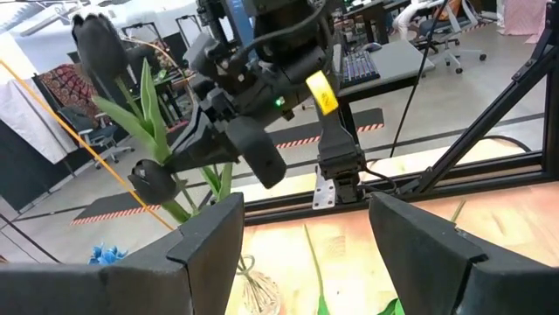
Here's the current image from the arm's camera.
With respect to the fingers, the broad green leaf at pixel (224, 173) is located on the left.
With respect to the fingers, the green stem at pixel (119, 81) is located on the left.
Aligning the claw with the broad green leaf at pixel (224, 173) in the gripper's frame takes 3 inches left and 3 inches down.
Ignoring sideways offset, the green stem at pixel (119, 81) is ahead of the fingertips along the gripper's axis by 6 inches.
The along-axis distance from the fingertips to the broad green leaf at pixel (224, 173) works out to 10 inches.
